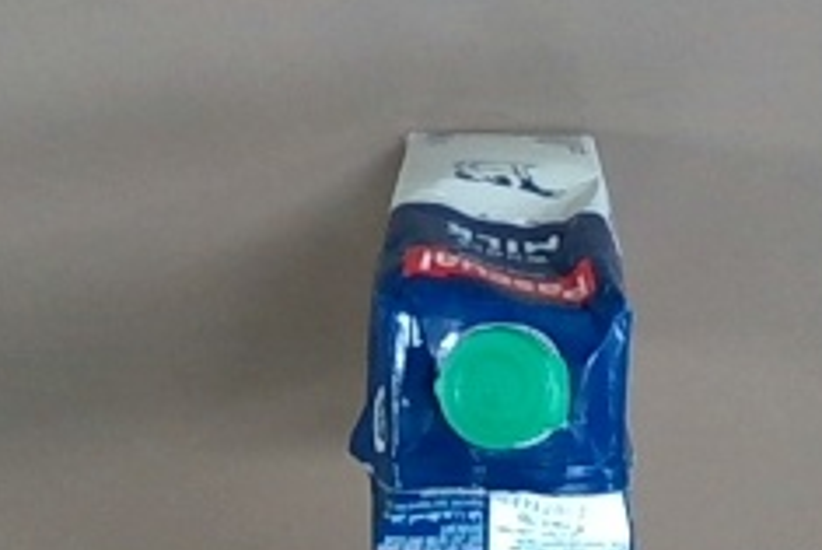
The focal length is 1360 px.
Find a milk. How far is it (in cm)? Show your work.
Location: (494, 397)
Endpoints: (369, 348), (627, 348)
Size in the image = 627 - 369 = 258 px
Actual size ≈ 6.9 cm
Depth = focal length * actual size / size in the image = 1360 * 6.9 / 258 = 36.4 cm
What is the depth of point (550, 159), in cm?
49.2
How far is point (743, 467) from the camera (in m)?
0.564
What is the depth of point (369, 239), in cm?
55.4
